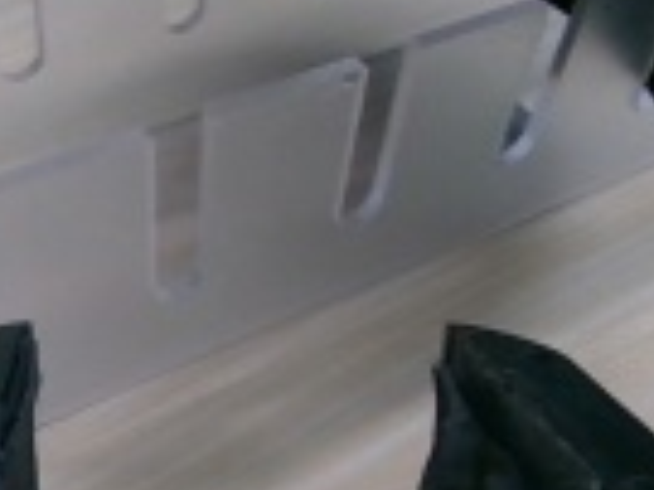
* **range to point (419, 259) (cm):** 24.3
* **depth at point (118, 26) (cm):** 22.2
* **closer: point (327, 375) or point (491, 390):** point (491, 390)
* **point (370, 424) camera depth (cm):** 21.6
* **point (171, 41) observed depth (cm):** 23.7
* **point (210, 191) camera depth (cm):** 17.3
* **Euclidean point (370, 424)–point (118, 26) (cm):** 9.8
